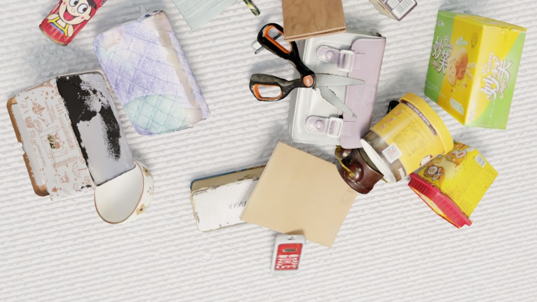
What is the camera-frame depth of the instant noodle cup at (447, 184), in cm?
102.3
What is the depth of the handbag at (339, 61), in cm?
96.1
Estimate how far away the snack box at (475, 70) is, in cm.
91.2
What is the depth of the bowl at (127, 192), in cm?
97.1
